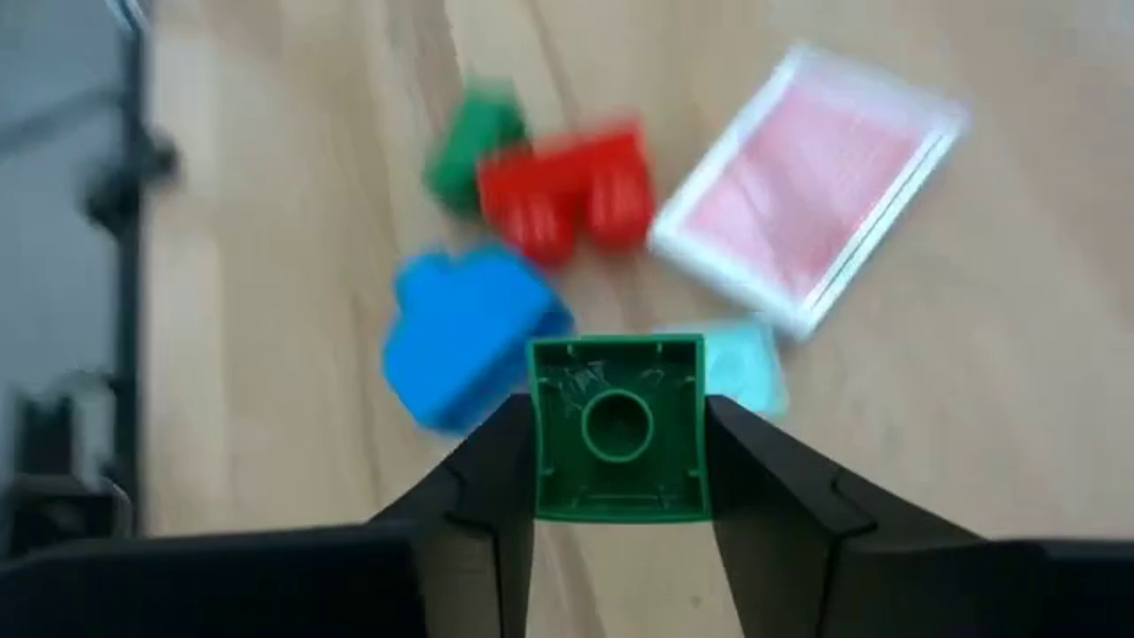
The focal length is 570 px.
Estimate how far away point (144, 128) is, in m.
0.315
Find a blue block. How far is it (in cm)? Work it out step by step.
Pixel: (465, 334)
Opposite edges: (395, 391), (524, 262)
Span in pixels = √((524 - 395)² + (391 - 262)²) = 182 px
True span ≈ 6.2 cm
Distance = focal length · true span / span in pixels = 570 · 6.2 / 182 = 19.4 cm
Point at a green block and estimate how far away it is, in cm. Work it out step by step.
Pixel: (617, 426)
Opposite edges: (615, 336), (621, 522)
Span in pixels = √((621 - 615)² + (522 - 336)²) = 186 px
True span ≈ 3.2 cm
Distance = focal length · true span / span in pixels = 570 · 3.2 / 186 = 9.8 cm
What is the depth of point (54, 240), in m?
0.307
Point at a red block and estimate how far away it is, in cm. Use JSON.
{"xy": [567, 186], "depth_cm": 20.6}
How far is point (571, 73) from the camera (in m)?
0.255
